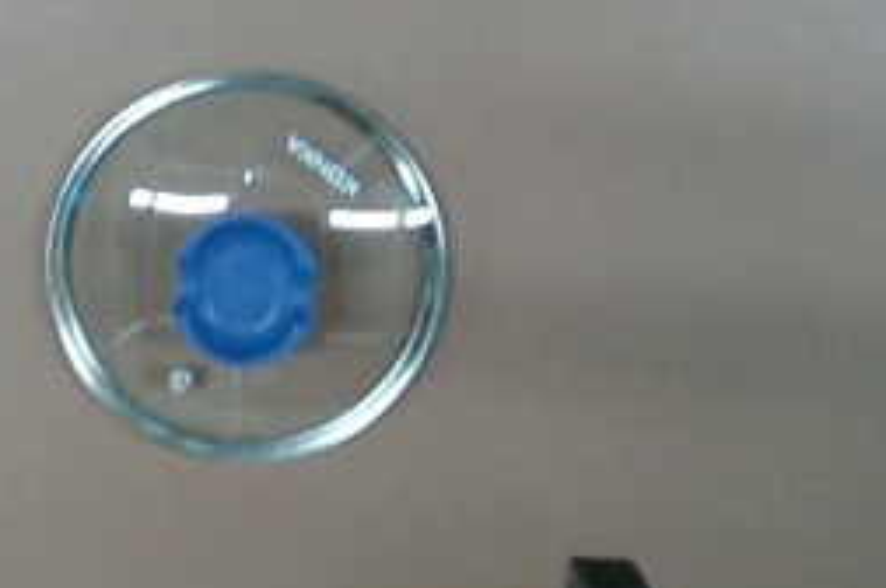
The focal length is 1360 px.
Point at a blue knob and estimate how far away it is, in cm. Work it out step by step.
Location: (246, 299)
Endpoints: (246, 215), (246, 365)
Size in the image = 365 − 215 = 150 px
Actual size ≈ 6.0 cm
Depth = focal length × actual size ÷ size in the image = 1360 × 6.0 ÷ 150 = 54.4 cm
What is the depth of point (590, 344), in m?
0.594
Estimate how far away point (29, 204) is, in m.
0.593
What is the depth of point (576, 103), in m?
0.584
